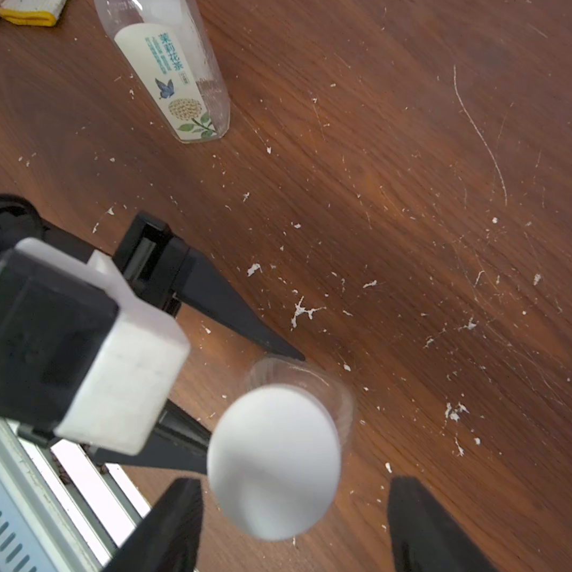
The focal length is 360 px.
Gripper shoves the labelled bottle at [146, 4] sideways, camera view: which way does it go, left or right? left
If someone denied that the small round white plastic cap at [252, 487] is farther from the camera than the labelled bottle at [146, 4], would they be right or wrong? right
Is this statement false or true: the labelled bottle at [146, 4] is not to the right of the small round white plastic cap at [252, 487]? true
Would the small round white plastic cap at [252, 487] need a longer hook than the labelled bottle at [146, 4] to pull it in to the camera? no
